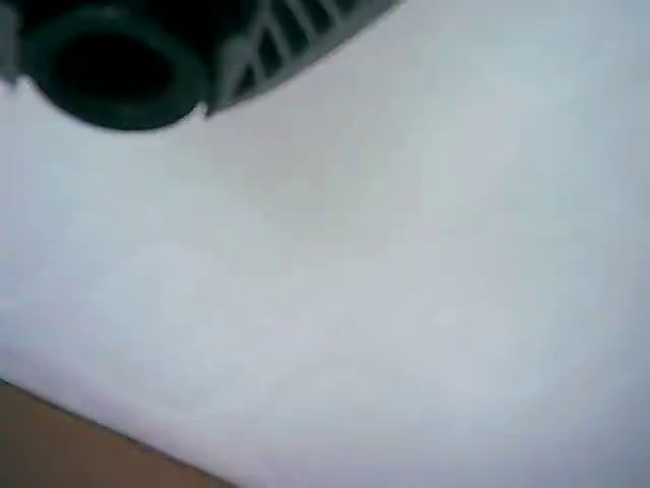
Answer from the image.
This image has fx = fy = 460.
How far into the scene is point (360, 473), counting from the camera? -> 8.3 inches
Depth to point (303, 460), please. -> 8.4 inches
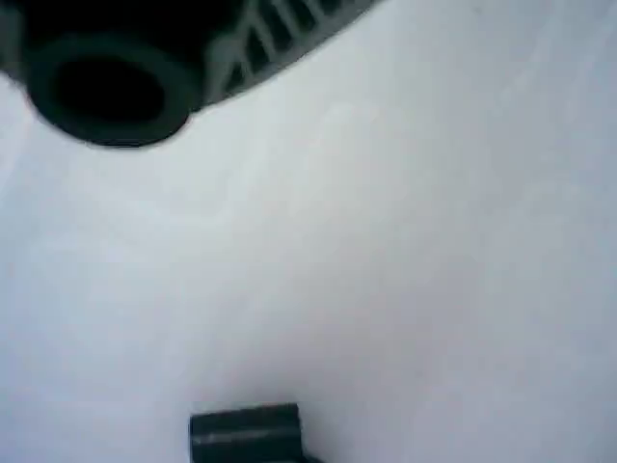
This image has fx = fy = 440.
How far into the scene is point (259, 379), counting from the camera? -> 11.4 inches
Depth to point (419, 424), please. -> 11.5 inches
